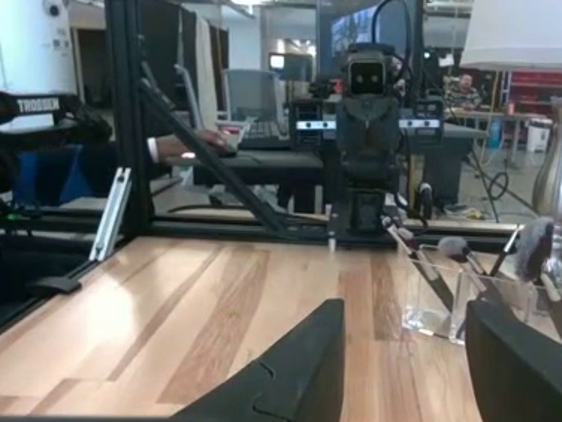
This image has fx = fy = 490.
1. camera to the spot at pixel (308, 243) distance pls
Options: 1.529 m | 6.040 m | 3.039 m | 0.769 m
0.769 m
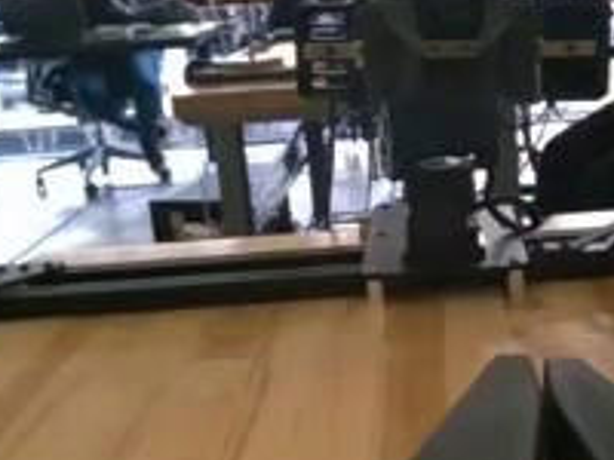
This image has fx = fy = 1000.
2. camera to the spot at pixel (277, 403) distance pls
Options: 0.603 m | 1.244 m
0.603 m
